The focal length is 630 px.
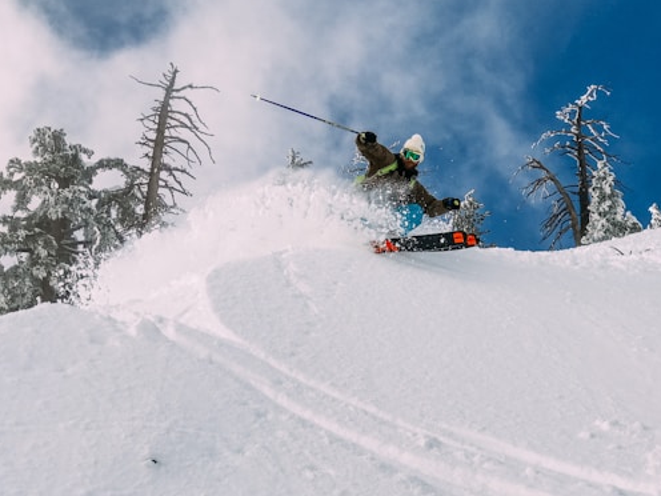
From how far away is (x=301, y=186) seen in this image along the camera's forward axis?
10.7m

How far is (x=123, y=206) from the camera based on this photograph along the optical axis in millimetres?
21782

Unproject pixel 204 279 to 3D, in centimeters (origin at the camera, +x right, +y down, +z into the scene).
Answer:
(-140, 35, 708)

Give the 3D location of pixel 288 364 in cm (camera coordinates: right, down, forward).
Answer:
(-35, 98, 527)

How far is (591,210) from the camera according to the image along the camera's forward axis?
2512cm

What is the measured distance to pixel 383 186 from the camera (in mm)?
9707

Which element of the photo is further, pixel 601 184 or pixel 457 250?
pixel 601 184

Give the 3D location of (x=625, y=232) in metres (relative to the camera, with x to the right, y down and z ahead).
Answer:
(12.03, -0.63, 25.07)

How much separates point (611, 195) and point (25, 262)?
70.1 ft

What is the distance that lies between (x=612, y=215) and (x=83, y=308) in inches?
921

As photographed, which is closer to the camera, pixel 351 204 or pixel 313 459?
pixel 313 459

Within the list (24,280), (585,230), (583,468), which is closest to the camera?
(583,468)

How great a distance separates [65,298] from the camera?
61.1ft

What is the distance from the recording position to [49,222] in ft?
63.5

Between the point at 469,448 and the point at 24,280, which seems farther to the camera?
the point at 24,280

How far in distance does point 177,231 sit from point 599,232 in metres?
19.6

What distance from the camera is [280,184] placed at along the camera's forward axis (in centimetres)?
1096

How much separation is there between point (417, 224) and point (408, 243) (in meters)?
0.65

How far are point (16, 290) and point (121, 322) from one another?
1420cm

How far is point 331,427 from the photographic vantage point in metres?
4.31

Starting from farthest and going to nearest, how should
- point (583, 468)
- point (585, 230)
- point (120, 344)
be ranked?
point (585, 230) → point (120, 344) → point (583, 468)

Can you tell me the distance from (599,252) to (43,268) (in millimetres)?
14750

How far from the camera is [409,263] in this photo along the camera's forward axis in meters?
8.72
